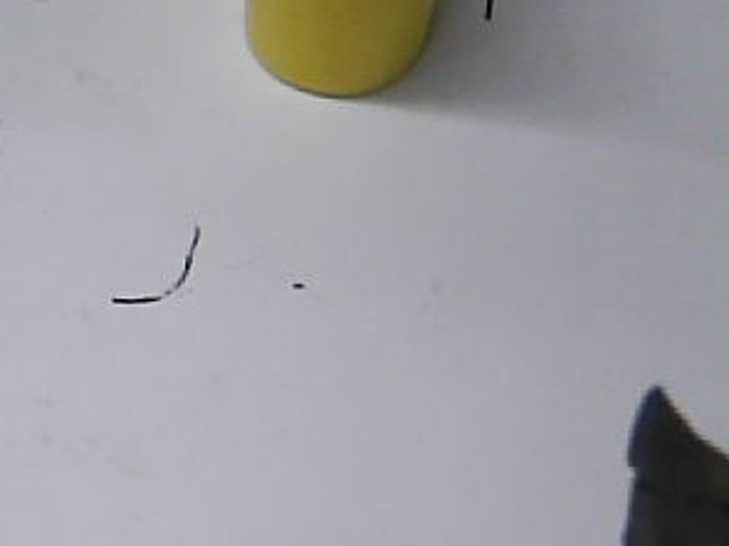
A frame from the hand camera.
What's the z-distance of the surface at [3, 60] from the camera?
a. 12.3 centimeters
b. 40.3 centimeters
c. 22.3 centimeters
b.
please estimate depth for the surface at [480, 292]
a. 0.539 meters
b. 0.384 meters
b.
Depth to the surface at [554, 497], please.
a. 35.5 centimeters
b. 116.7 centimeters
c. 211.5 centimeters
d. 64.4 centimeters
a.
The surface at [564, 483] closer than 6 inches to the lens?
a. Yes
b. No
b.
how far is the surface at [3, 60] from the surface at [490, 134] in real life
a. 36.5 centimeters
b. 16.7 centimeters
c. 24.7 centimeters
b.
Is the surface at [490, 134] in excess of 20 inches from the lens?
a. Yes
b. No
b.
